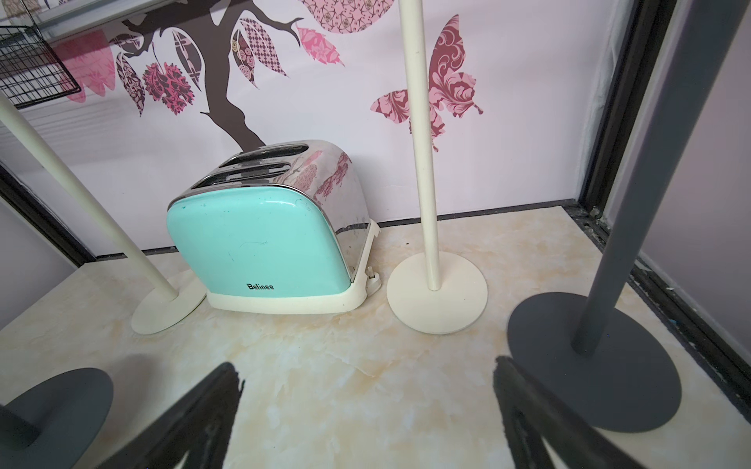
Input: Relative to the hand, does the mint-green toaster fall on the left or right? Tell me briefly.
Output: Left!
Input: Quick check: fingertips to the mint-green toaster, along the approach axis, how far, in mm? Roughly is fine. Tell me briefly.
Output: The mint-green toaster is 212mm ahead.
